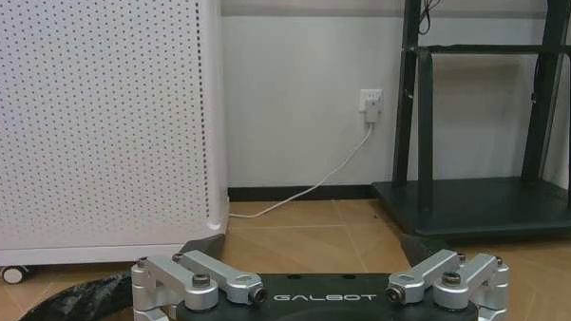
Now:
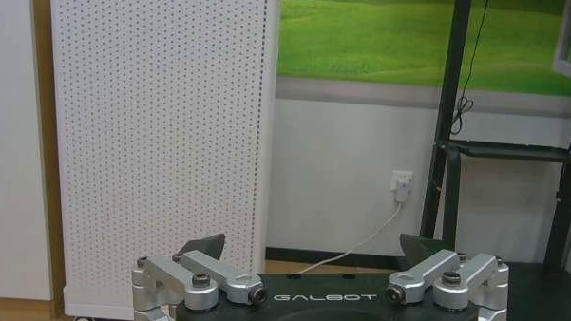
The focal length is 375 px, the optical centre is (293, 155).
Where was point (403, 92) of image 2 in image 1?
[364, 0]
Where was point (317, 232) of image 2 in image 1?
[285, 165]
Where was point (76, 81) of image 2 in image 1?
out of view
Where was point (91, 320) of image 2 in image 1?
[23, 270]
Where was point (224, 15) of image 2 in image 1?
out of view
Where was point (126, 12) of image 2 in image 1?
out of view
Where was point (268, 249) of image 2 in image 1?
[229, 189]
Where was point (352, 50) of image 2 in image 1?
out of view
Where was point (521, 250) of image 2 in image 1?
[498, 163]
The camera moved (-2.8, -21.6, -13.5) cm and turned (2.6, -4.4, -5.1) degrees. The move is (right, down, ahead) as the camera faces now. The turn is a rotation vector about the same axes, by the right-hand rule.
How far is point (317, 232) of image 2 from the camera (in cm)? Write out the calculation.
In image 1: (285, 165)
Lens distortion: small
Without the rotation = (285, 165) rotated by (-2.6, 4.4, 5.1) degrees = (312, 183)
Disparity in y = 183 - 232 = -49 px
Pixels from centre = 183 - 155 = 28 px
Depth = (focal length * move down - pixels from centre * move ahead) / disparity = (375 * (-21.6) - 28 * (-13.5)) / (-49) = (-8100 - (-378)) / (-49) = -7722 / (-49) = 157.6 cm
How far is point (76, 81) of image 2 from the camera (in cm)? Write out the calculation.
In image 1: out of view, so can't triangulate
Depth by eye: about 93.7 cm
